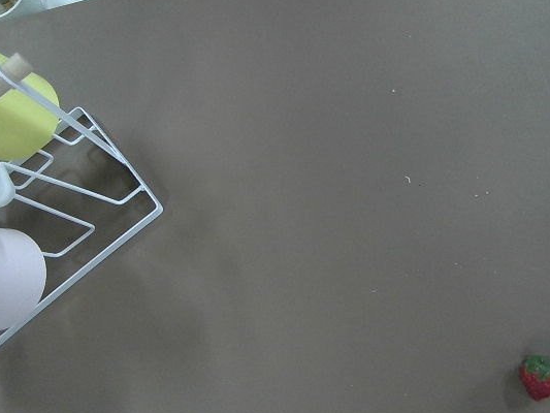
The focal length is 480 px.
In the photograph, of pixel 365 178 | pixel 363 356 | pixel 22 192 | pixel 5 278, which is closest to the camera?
pixel 5 278

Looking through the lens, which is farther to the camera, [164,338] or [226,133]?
[226,133]

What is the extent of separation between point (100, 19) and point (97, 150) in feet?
0.466

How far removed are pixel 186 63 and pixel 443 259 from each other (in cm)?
30.5

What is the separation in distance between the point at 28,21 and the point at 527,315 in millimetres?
557

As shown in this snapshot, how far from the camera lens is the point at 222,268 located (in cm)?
42.9

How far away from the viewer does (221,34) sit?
0.480m

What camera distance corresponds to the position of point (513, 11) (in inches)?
17.91

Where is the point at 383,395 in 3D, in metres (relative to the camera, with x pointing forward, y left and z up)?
(0.392, -0.090, -0.157)

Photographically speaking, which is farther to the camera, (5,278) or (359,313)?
(359,313)

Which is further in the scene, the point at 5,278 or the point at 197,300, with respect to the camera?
the point at 197,300

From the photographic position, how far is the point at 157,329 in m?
0.423

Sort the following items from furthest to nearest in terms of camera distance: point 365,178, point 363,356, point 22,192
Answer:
1. point 22,192
2. point 365,178
3. point 363,356

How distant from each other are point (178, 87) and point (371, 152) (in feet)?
0.649

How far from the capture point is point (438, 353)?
39.5cm

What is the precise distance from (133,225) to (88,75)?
0.535 feet

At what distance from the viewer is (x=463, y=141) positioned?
43.2cm

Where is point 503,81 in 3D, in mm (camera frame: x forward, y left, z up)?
(441, -211, 116)

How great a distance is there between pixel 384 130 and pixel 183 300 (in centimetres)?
23.9

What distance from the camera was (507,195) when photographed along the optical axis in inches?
16.45

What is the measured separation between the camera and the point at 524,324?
39.3 cm

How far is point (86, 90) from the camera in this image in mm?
481

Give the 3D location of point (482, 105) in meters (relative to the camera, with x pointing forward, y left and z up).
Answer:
(0.438, -0.191, 0.092)
